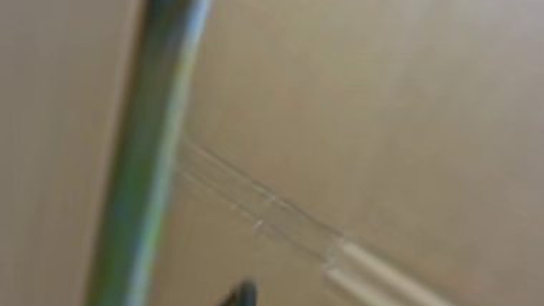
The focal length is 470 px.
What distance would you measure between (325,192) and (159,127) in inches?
8.04

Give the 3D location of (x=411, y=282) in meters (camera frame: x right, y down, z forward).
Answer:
(0.074, 0.069, 0.248)

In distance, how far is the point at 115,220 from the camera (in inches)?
17.45

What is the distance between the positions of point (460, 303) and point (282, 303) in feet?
0.41

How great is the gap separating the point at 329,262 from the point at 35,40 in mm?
272

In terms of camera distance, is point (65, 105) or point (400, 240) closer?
point (400, 240)

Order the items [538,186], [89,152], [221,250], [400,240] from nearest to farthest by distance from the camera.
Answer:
[538,186], [400,240], [221,250], [89,152]

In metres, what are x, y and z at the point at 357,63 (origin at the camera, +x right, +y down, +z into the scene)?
(0.050, -0.053, 0.285)

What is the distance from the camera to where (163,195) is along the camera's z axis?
1.444 ft

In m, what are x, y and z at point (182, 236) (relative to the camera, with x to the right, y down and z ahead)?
(-0.081, 0.076, 0.414)

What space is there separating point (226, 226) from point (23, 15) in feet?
0.72

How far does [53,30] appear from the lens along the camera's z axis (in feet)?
1.17

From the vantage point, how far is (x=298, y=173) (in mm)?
313

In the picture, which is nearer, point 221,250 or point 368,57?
point 368,57

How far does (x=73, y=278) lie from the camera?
434 mm

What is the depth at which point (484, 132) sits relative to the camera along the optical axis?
0.23 metres

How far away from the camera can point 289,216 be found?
31.6 centimetres

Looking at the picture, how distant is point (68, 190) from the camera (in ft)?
1.32

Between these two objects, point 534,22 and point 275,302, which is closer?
point 534,22

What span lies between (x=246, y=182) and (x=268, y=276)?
7.2cm

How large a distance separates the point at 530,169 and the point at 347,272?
11.7 cm

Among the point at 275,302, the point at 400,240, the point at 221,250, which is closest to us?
the point at 400,240

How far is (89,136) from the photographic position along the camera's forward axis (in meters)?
0.40
